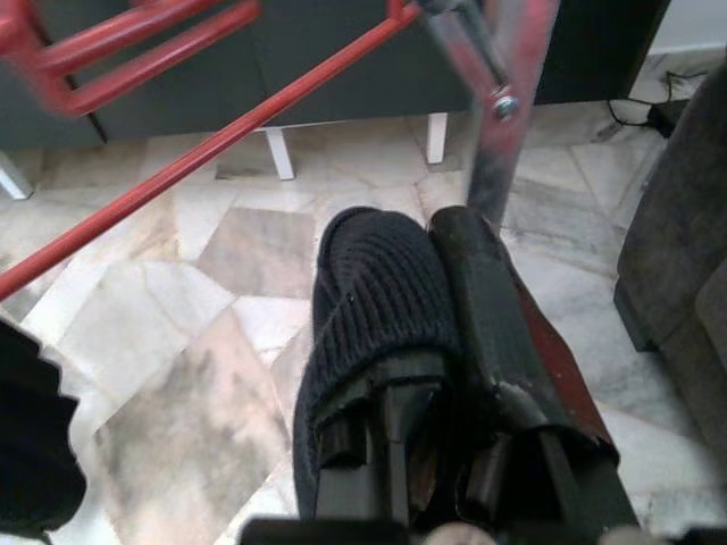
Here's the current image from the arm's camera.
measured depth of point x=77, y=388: 87.5 cm
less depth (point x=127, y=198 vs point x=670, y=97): point x=127, y=198
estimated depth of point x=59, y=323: 96.8 cm
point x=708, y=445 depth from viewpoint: 74.2 cm
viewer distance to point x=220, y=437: 80.7 cm
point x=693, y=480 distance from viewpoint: 71.7 cm
